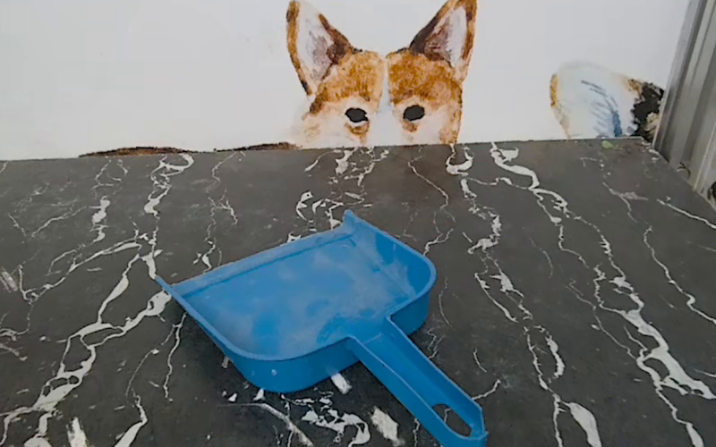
<question>Determine whether pixel x=200, y=389 is positioned farther from the camera than pixel x=246, y=215. Answer yes or no.</question>
<answer>No.</answer>
<question>Compared with pixel x=504, y=281, is pixel x=27, y=392 farther from the camera? Answer yes or no.</question>
<answer>No.</answer>
<question>Can you tell me which is farther away, pixel x=60, y=171 or pixel x=208, y=308?</question>
<answer>Pixel x=60, y=171.</answer>
